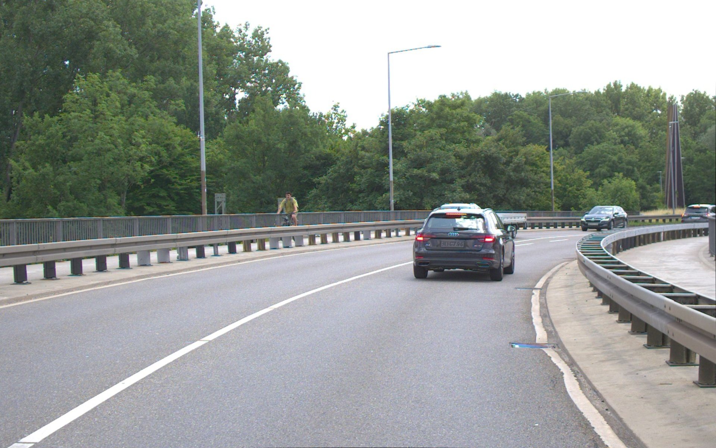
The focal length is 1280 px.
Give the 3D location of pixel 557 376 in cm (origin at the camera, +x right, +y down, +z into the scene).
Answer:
(180, 139, 1138)

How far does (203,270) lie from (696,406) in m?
18.9

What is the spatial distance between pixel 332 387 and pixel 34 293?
32.2ft

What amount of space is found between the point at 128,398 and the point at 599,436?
3.54 m

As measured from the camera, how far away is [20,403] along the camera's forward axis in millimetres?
9543

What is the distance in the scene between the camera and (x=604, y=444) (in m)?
8.18

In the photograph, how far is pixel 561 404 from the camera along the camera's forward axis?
32.4 ft

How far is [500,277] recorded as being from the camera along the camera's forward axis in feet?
80.7

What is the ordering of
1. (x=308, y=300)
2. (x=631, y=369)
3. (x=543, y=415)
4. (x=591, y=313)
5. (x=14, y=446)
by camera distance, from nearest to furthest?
1. (x=14, y=446)
2. (x=543, y=415)
3. (x=631, y=369)
4. (x=591, y=313)
5. (x=308, y=300)

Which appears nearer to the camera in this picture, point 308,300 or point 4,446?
point 4,446

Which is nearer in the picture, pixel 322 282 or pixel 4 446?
pixel 4 446

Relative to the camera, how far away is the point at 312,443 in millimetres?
8133

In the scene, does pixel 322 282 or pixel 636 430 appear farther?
pixel 322 282

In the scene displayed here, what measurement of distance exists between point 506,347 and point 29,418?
646 centimetres

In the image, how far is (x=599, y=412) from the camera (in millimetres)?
9380

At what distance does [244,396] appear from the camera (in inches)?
400

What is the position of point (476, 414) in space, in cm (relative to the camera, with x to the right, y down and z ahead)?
(90, 144, 952)

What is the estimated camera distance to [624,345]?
13204 mm

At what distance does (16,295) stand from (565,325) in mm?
8146

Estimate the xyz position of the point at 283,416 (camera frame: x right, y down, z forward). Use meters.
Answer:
(-0.52, 1.40, 9.16)

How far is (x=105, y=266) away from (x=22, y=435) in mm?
18757

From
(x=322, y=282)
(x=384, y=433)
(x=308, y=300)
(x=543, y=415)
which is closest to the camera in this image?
(x=384, y=433)

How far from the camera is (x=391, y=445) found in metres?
8.12
